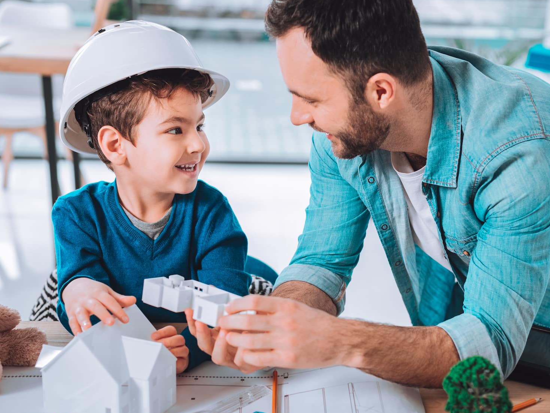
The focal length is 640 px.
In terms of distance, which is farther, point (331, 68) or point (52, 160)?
point (52, 160)

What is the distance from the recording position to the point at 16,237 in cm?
307

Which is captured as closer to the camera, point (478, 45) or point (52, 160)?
point (52, 160)

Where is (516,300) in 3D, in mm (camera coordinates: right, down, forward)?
(367, 143, 972)

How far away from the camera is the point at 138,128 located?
1.17 metres

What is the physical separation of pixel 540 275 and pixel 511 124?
0.25m

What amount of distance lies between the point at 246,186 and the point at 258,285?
2.38 m

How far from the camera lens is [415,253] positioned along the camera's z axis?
142 cm

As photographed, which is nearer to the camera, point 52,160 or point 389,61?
point 389,61

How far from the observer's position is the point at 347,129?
112 cm

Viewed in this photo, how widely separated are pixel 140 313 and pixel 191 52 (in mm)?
464

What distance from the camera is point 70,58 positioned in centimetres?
251

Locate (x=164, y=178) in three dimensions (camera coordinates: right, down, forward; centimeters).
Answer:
(-20, -5, 118)

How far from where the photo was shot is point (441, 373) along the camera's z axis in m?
0.92

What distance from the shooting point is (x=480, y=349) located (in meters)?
0.94

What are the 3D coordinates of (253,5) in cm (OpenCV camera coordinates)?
(-13, -121, 388)

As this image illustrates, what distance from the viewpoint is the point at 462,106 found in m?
1.13

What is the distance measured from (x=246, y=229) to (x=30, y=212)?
1.12 meters

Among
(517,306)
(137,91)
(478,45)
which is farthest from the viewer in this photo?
(478,45)

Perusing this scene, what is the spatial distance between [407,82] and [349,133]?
0.13m

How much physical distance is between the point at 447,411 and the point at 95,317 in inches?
24.7

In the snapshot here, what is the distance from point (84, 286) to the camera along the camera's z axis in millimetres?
1068

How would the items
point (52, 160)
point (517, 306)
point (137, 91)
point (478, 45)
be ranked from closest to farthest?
point (517, 306), point (137, 91), point (52, 160), point (478, 45)
